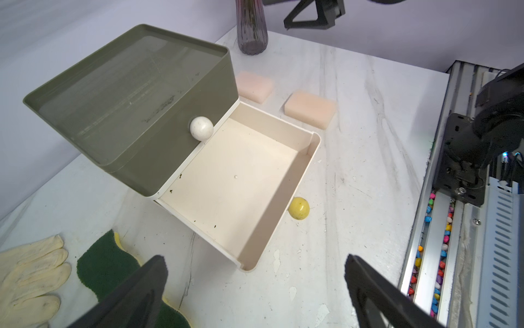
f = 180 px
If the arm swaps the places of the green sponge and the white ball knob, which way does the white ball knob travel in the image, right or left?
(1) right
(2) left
2
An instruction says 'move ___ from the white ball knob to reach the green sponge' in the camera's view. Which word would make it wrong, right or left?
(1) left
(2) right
2
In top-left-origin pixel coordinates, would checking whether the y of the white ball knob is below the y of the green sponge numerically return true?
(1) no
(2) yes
2
